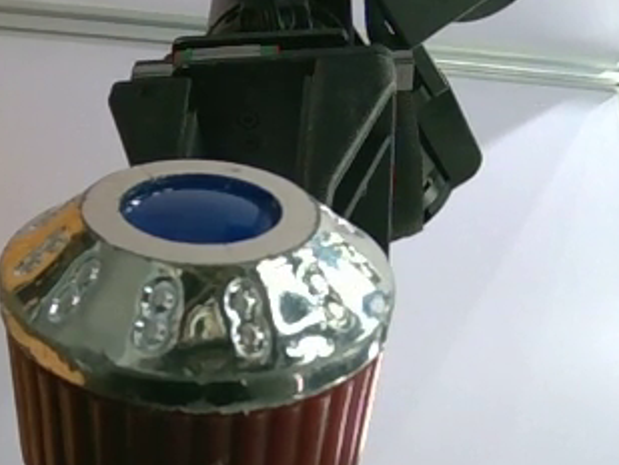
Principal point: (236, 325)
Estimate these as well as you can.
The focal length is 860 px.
> Roughly where is the ribbed knob relative to the camera, in inches? Use x right, y down, z forward for the axes and give x, y, z.
-0.1, 0.4, 2.9
